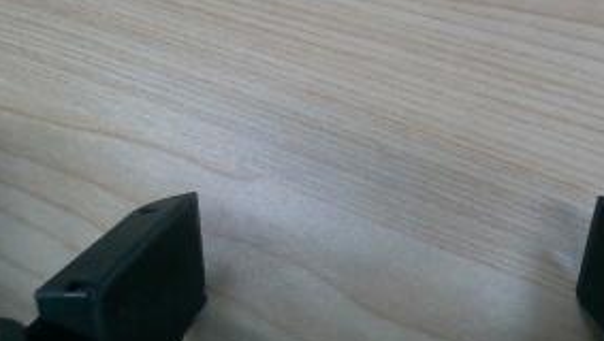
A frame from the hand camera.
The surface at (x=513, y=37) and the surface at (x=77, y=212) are 12.6 centimetres apart.
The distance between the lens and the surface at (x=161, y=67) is 13.7 centimetres.
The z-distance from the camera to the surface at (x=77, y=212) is 11.5 centimetres.
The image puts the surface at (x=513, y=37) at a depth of 13.3 centimetres.
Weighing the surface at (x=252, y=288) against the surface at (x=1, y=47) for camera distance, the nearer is the surface at (x=252, y=288).
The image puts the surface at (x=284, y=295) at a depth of 10.0 centimetres.
